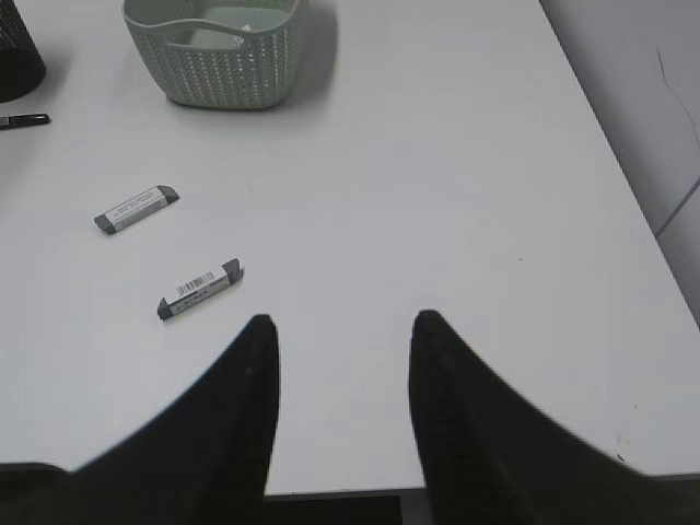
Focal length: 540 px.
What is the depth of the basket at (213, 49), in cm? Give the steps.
Real size ~ 13.8 cm
Edge pixels: (140, 55), (302, 55)
Size in pixels = 302 - 140 = 162 px
Distance from the camera = focal length * real size / size in pixels = 540 * 13.8 / 162 = 46.0 cm
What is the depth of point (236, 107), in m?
0.502
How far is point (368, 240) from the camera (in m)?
0.420
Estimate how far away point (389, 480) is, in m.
0.316
